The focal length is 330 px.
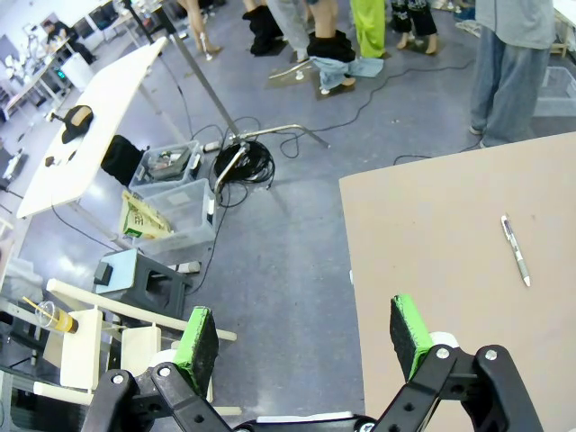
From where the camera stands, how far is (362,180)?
2.195 feet

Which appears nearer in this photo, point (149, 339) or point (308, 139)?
point (149, 339)

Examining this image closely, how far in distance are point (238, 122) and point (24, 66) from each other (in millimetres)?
5279

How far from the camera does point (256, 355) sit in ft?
4.639

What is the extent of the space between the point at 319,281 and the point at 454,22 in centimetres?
256.5

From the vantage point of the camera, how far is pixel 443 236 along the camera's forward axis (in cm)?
54.9

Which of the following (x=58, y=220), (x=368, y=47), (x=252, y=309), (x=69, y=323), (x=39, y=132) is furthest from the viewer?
(x=39, y=132)

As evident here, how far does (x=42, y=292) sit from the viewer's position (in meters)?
2.119

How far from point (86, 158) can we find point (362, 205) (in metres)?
1.132

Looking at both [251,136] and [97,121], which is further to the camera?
[251,136]

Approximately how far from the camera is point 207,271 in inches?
68.74

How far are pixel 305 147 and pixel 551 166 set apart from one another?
1.578m

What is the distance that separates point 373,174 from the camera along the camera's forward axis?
66.8 centimetres

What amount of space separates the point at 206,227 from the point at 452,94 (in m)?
1.753

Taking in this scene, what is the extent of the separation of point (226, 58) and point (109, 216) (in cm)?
196.0

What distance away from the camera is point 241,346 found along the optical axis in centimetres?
145.9

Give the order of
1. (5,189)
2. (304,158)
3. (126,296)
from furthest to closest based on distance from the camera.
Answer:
(5,189), (304,158), (126,296)

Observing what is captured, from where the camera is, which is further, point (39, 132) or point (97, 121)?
point (39, 132)

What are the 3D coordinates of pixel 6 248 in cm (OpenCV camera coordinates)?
(-231.3, 23.2, 195.9)

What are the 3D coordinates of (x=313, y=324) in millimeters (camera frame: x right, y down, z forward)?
(116, 466, 1414)

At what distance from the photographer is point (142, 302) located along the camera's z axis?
4.506 feet

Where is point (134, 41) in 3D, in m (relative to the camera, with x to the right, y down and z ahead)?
(-2.505, -2.920, 4.365)

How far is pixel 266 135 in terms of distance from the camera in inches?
85.95
